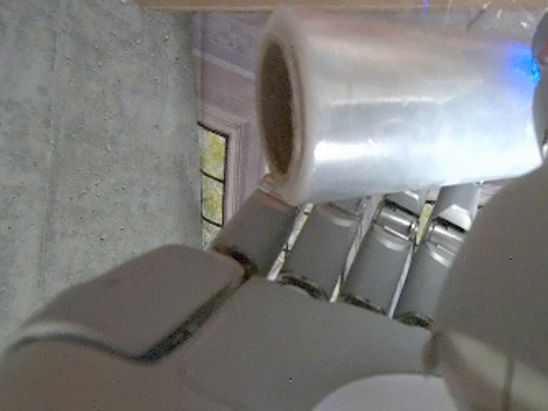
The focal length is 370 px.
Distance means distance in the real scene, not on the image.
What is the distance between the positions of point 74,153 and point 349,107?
2.178 feet

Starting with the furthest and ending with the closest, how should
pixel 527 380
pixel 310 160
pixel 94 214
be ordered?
1. pixel 94 214
2. pixel 310 160
3. pixel 527 380

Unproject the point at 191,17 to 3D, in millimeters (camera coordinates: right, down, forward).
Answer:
(-138, -324, 770)

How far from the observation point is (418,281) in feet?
0.369

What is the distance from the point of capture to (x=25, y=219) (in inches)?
24.36

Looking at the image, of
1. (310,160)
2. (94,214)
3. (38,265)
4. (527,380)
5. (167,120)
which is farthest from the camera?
(167,120)

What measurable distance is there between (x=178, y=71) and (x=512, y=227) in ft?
2.841

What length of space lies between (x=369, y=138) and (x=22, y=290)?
65.5 cm

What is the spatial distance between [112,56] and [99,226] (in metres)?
0.262

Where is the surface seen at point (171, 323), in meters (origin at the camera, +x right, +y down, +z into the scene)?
(-0.016, 0.018, 0.068)

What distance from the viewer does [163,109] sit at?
821 mm

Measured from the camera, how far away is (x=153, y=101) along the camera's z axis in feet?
2.626

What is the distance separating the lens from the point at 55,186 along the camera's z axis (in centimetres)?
65.1

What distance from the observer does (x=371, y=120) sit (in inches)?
3.43

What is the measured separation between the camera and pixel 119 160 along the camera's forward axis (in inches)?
29.29

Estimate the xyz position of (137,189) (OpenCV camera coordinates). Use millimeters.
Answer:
(-235, -24, 779)

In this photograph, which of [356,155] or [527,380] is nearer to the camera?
[527,380]

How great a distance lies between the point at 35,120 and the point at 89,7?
0.625ft

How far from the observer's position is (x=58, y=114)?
0.651m

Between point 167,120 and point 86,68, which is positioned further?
point 167,120

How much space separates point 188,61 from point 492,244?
2.925ft

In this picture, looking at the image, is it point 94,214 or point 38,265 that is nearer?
point 38,265

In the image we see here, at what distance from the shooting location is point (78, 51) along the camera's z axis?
669 mm
